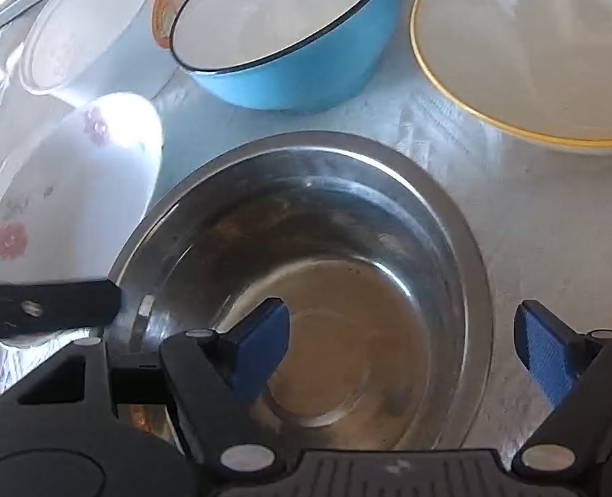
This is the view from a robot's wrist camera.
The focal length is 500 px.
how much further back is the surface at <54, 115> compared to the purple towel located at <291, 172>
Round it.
No purple towel in this image
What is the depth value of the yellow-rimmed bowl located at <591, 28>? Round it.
0.20m
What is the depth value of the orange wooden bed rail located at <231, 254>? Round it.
Orange wooden bed rail not visible
